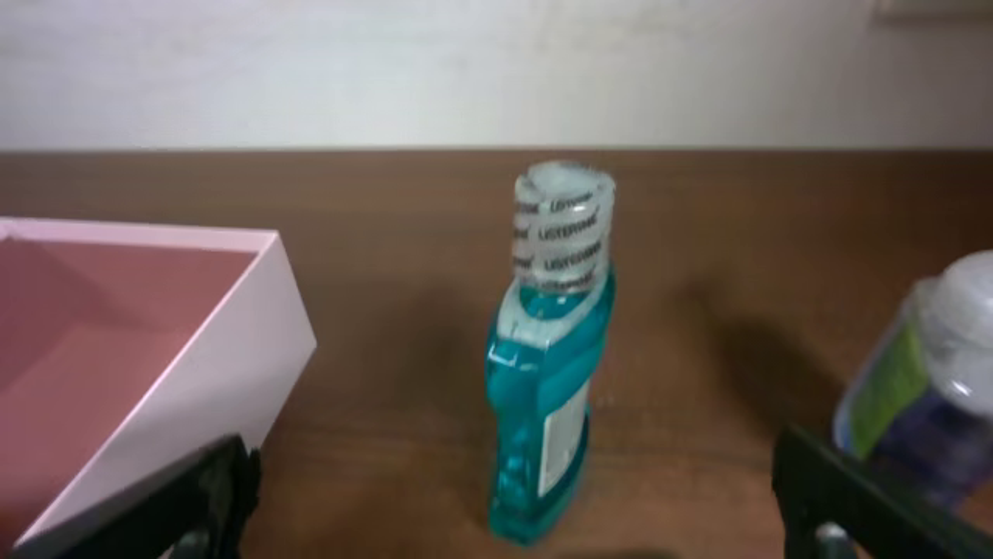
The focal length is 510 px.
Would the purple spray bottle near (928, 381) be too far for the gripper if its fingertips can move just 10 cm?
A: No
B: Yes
B

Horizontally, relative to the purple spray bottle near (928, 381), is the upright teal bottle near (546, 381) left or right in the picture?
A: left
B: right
A

